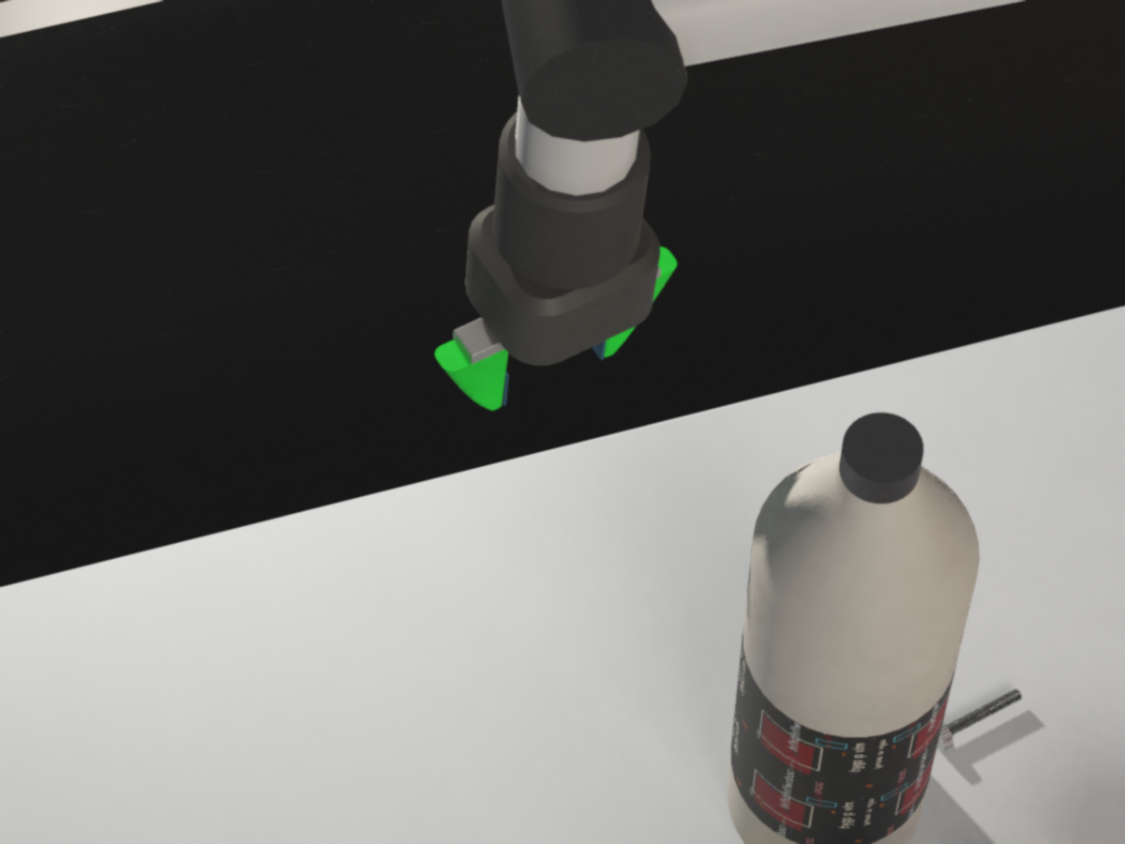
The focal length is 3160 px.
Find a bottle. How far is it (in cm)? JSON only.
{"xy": [849, 643], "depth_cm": 119.9}
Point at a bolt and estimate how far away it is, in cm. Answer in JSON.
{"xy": [975, 717], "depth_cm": 143.2}
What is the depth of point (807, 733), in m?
1.274
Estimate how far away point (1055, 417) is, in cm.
152.3
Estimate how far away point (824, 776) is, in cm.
130.2
